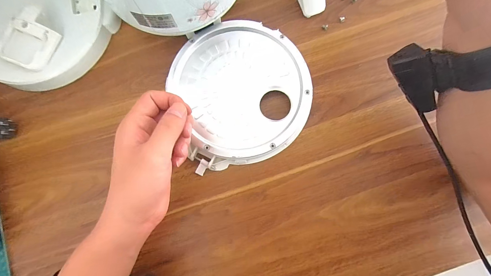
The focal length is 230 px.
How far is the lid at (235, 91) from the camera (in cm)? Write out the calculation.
Endpoints: (217, 23), (265, 160)
Physical size ≈ 19.5 cm
Size in pixels = √((265 - 217)² + (160 - 23)²) = 145 px
Distance = focal length × physical size / size in pixels = 230 × 19.5 / 145 = 30.9 cm
